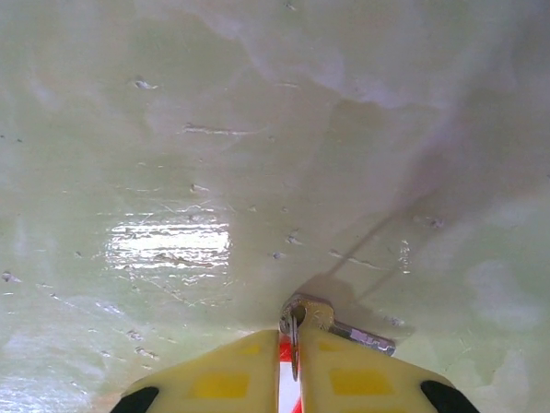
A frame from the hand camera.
The z-distance from the camera to pixel (505, 183) is 87 mm.
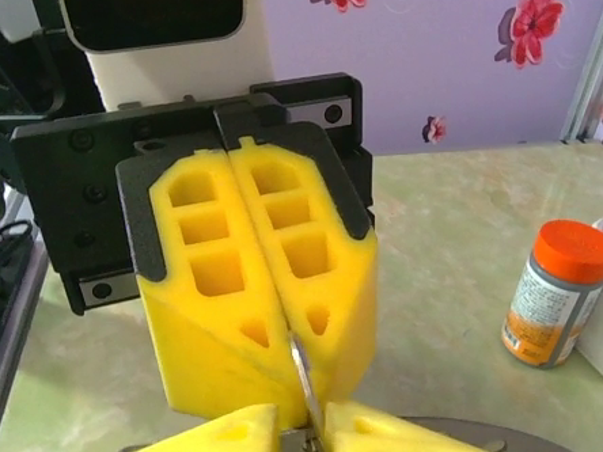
The z-distance from the camera to pixel (404, 22) is 686 mm.
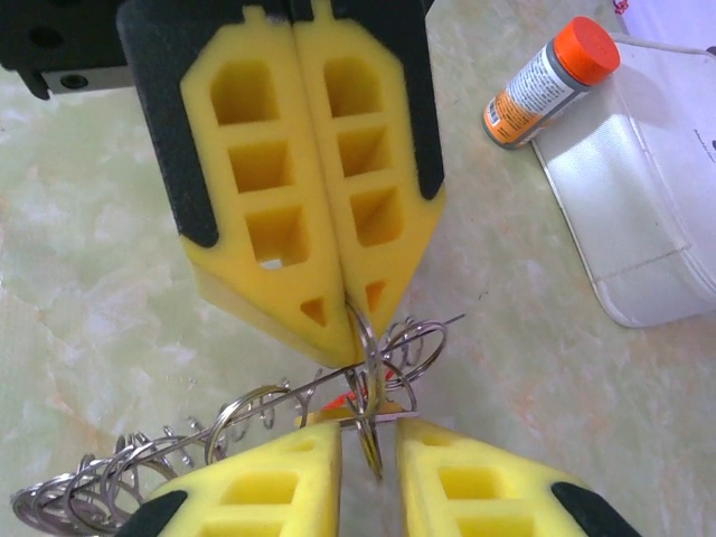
The z-distance from the camera to pixel (123, 292) is 238 mm.
